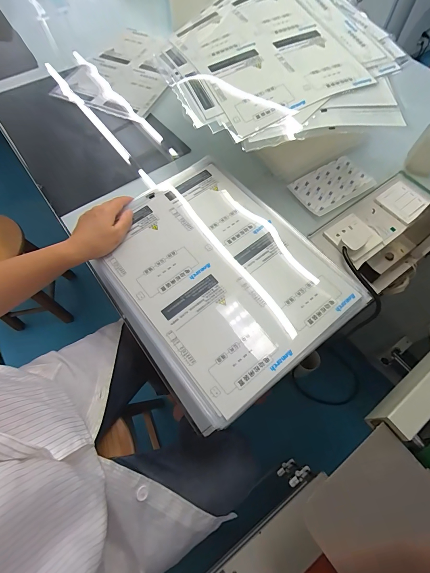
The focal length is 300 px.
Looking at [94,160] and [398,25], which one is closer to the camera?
[94,160]

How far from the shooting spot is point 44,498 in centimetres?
23.7

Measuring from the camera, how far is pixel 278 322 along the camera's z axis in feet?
1.40

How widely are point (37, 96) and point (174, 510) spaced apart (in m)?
1.09

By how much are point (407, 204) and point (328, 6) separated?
0.45 metres

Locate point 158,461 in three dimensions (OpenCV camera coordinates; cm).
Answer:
(-10.2, 31.6, 53.3)

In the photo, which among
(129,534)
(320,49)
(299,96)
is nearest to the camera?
(129,534)

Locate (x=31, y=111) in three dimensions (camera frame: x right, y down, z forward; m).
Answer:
(-0.539, -0.515, 0.868)

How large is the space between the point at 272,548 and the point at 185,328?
546mm

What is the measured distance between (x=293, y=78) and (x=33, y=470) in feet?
2.17

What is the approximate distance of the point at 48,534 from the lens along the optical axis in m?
0.22

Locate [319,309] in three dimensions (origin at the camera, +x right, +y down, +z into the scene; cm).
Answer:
(15.7, 3.4, 44.2)

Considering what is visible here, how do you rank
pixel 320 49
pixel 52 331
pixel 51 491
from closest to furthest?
pixel 51 491 → pixel 320 49 → pixel 52 331

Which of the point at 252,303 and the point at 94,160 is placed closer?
the point at 252,303

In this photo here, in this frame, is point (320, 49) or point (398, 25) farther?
point (398, 25)

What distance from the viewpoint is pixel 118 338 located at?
0.59 m

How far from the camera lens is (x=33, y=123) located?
0.88 m

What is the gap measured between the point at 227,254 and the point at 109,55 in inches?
36.63

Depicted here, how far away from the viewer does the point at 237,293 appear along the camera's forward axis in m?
0.45

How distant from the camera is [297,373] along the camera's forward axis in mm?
1197

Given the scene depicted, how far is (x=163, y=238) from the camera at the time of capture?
1.648ft

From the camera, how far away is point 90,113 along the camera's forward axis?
6.793 feet

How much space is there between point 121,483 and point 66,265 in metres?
0.33
